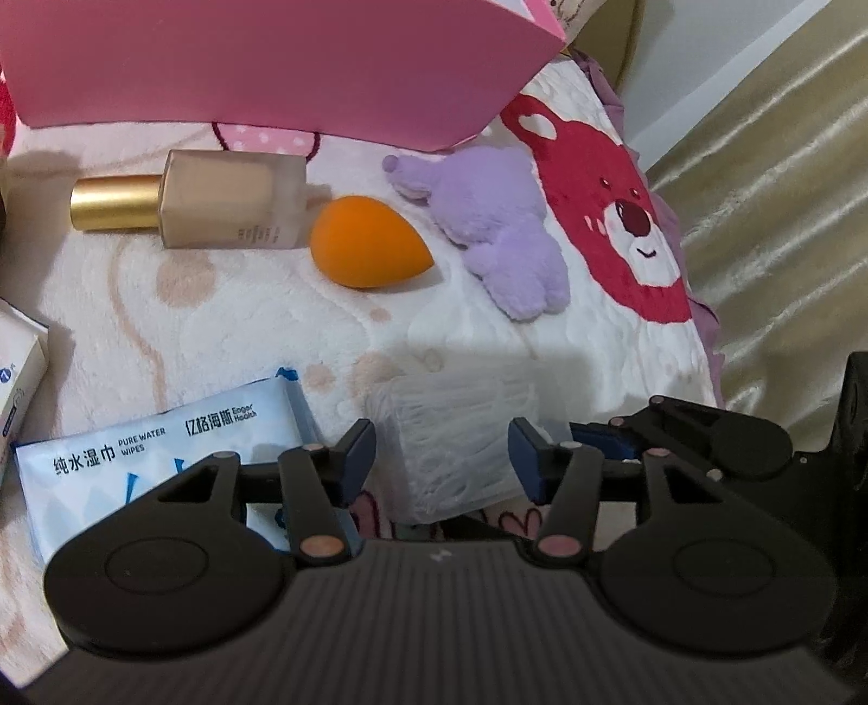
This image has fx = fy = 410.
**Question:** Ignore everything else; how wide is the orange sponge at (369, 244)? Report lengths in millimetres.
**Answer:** Probably around 42 millimetres.

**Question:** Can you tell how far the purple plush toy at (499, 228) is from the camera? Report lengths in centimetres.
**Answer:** About 19.6 centimetres.

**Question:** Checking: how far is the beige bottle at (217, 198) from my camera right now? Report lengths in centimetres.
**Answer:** Estimated at 13.7 centimetres.

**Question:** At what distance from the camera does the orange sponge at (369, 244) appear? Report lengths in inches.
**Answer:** Looks like 6.2 inches.

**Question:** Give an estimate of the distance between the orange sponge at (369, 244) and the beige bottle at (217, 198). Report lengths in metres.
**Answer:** roughly 0.065 metres

